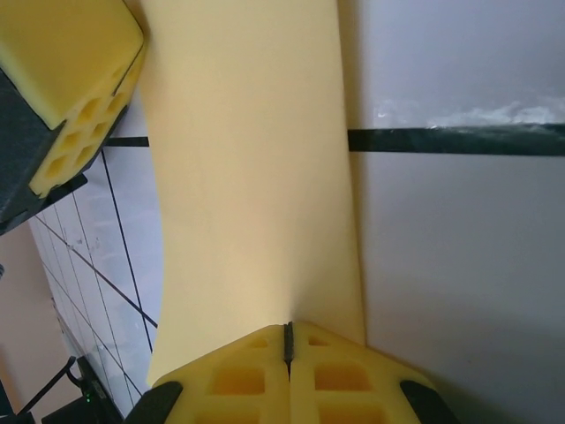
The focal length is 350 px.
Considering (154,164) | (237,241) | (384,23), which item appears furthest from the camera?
(154,164)

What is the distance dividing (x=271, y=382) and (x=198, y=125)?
0.237 ft

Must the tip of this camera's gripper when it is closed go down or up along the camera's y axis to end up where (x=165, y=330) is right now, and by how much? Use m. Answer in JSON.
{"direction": "down", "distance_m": 0.023}

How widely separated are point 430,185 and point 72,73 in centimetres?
9.2

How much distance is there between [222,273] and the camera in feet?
0.381

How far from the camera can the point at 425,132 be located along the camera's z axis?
0.055 m

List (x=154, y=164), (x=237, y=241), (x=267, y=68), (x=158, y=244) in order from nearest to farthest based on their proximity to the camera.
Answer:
(x=267, y=68) → (x=237, y=241) → (x=154, y=164) → (x=158, y=244)

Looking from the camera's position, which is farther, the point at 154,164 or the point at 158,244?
the point at 158,244

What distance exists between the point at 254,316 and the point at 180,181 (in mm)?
52

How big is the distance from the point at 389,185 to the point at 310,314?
0.041m

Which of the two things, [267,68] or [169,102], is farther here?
[169,102]

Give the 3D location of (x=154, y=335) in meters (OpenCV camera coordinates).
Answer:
(-0.073, 0.069, 0.200)

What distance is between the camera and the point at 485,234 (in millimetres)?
52

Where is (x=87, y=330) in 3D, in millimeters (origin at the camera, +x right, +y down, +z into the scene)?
(-230, 136, 408)

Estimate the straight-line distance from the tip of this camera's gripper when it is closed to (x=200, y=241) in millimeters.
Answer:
48

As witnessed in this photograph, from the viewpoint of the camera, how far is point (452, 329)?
60 mm

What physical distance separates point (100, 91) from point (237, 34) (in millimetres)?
46

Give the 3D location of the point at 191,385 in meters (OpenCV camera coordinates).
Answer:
(-0.016, 0.031, 0.063)

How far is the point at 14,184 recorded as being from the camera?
0.313 ft

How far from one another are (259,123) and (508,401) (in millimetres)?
73

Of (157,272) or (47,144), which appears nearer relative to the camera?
(47,144)

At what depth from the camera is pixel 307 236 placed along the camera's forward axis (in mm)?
81

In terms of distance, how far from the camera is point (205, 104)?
97 mm

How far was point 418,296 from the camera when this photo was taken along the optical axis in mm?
64

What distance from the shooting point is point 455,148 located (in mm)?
52

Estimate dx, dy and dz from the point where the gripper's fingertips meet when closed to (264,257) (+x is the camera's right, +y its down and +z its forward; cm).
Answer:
(-0.7, -2.3, 0.3)

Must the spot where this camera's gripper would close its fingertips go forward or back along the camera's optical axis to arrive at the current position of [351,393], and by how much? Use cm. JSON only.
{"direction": "back", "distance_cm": 3.3}
